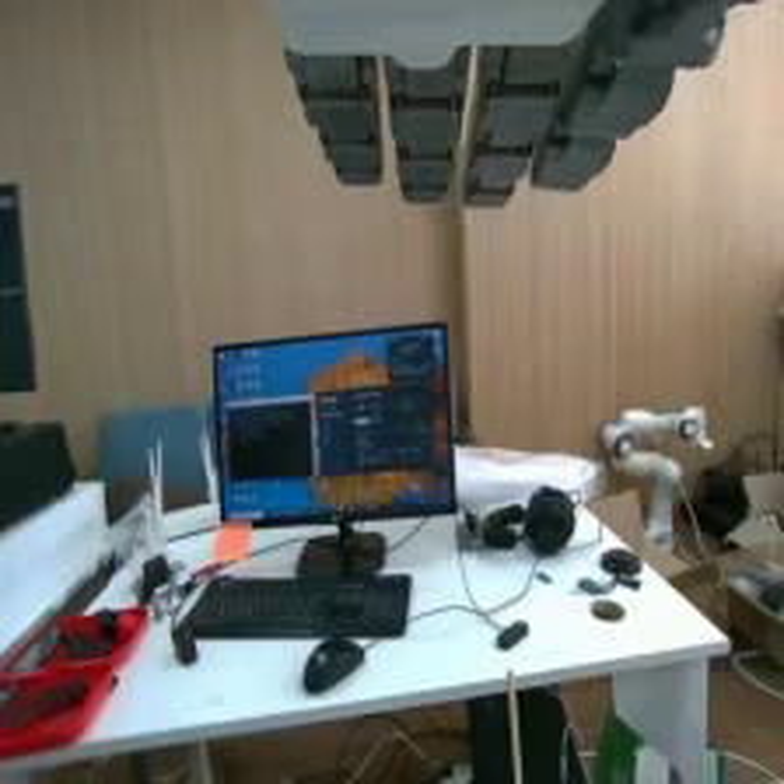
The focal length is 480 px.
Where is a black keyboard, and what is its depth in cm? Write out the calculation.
Position in the image: (299, 607)
Edge pixels: (190, 610), (407, 605)
Apparent size = √((407 - 190)² + (610 - 605)²) = 217 px
Real size ≈ 43.1 cm
Depth = focal length × real size / apparent size = 480 × 43.1 / 217 = 95.3 cm
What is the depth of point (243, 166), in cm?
259.9
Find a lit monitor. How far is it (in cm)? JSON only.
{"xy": [334, 428], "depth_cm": 107.7}
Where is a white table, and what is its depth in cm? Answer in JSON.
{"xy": [575, 649], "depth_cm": 78.0}
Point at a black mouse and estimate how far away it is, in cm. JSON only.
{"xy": [334, 663], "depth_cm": 75.6}
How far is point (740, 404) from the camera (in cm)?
281.6
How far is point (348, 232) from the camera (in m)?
2.663
